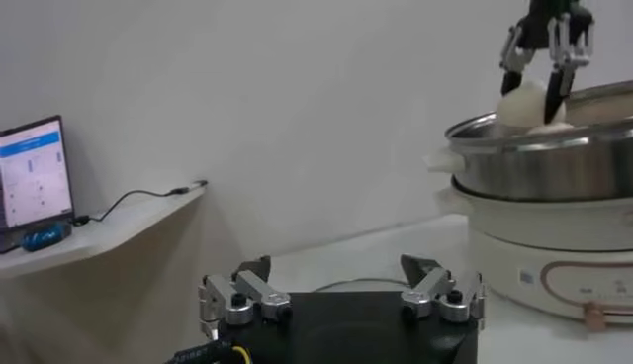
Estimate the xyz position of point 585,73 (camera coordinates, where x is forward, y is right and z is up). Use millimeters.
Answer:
(646, 534, 224)

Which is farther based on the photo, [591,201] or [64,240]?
[64,240]

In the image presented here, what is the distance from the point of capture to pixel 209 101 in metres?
0.722

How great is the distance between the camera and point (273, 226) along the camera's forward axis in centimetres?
77.7

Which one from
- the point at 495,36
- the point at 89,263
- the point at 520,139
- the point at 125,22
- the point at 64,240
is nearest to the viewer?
the point at 520,139

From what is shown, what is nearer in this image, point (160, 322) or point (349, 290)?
point (349, 290)

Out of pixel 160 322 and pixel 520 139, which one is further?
pixel 160 322

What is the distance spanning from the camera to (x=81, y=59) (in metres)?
0.725

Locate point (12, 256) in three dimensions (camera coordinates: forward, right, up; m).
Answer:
(0.517, -0.493, -0.115)

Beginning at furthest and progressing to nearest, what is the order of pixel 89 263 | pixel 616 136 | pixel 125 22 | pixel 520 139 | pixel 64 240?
pixel 89 263 > pixel 125 22 > pixel 64 240 > pixel 520 139 > pixel 616 136

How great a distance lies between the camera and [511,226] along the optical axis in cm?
36.9

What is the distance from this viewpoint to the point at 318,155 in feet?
2.392

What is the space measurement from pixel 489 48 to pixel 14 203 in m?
1.100

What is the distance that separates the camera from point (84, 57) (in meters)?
0.723

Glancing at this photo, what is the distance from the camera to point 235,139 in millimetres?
736

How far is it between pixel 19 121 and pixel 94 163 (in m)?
0.203

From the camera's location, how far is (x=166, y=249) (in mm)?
811

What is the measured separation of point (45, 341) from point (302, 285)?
0.831m

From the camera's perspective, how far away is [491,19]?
2.086 ft

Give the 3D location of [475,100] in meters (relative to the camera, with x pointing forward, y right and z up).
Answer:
(0.675, 0.325, 0.176)

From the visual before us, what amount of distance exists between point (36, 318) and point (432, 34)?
4.046 ft

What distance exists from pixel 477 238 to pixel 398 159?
30.8cm

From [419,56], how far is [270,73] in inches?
12.35
